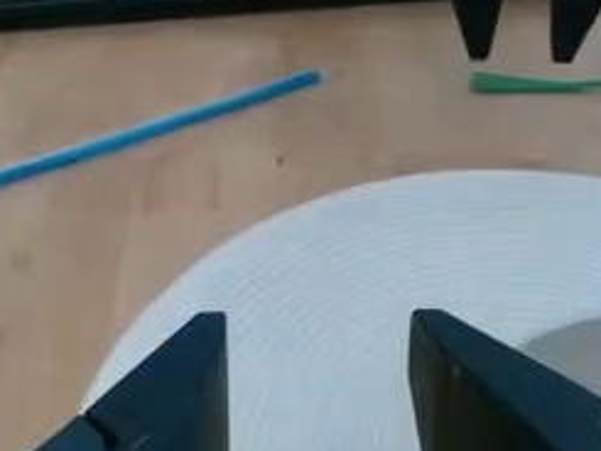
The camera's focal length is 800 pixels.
Q: Depth estimate for the surface at (550, 449), please. (Unit: inches)
A: 3 inches or so.
Q: Depth estimate for the surface at (3, 30), please. (Unit: inches)
A: 23 inches or so.
Q: Depth estimate for the surface at (175, 180), please. (Unit: inches)
A: 17 inches or so.
Q: Depth estimate for the surface at (207, 288), please. (Unit: inches)
A: 15 inches or so.
